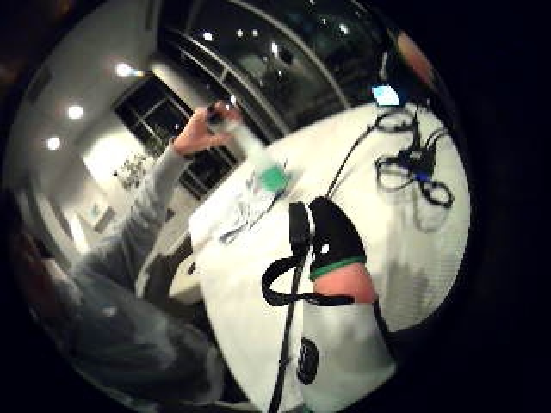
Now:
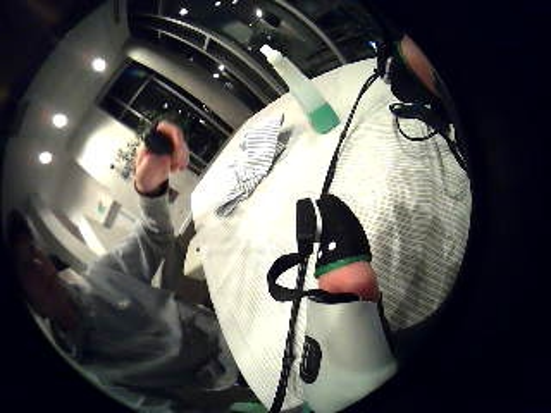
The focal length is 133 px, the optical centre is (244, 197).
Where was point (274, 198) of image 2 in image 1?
[273, 232]
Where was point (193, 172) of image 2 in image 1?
[193, 196]
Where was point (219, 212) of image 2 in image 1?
[220, 239]
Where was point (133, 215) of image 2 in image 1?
hidden
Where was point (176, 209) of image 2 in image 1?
[170, 228]
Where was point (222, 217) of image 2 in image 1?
[223, 245]
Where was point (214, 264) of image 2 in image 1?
[213, 287]
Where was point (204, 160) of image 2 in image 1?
[205, 186]
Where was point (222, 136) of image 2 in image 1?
[226, 166]
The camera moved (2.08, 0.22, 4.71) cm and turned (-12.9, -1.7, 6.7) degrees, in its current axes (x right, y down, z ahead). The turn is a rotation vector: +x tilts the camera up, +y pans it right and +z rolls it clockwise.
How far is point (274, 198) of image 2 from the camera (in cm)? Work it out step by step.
Same point in image 1: (273, 232)
Lens distortion: small
Corrected for the turn = (273, 232) rotated by (12.9, 1.7, -6.7) degrees = (278, 198)
Disparity in x = 278 - 274 = 4 px, too small to triangulate
Depth ~ 24.7 cm
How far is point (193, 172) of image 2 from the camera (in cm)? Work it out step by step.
Same point in image 1: (193, 196)
Lens distortion: small
Corrected for the turn = (193, 196) rotated by (12.9, 1.7, -6.7) degrees = (195, 172)
Disparity in x = 195 - 193 = 2 px, too small to triangulate
Depth ~ 308.1 cm
